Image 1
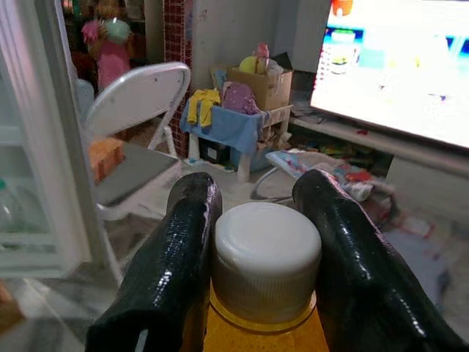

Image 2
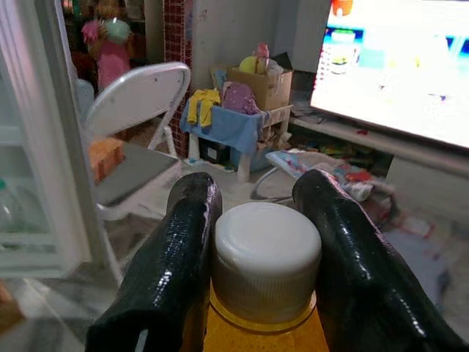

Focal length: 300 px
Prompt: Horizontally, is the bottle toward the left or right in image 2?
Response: left

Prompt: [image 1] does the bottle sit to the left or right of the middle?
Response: left

